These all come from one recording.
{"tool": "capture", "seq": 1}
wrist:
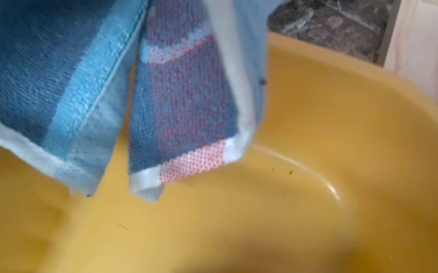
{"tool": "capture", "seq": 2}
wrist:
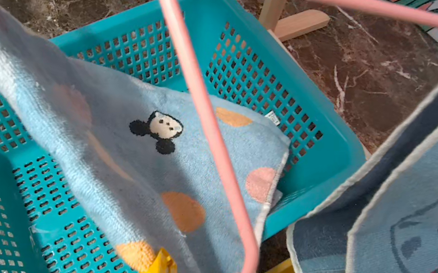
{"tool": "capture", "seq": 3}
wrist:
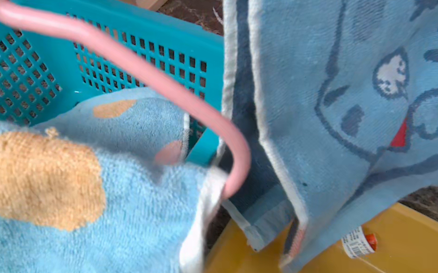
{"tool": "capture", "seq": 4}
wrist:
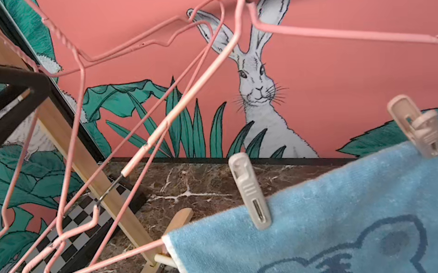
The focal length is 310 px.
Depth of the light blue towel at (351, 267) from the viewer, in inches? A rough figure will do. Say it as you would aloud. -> Eleven inches
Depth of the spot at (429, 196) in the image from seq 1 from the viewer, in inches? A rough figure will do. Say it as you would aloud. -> Five inches
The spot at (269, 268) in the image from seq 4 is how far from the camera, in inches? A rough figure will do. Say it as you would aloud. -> Ten inches
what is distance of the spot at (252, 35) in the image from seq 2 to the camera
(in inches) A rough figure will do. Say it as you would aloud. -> Fourteen inches
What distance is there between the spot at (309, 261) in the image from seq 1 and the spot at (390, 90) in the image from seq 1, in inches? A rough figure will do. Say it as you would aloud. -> Three inches
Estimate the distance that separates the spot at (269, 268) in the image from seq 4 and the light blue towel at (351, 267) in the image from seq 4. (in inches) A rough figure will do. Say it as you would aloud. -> Three inches
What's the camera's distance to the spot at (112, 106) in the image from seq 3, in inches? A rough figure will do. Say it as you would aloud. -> Ten inches
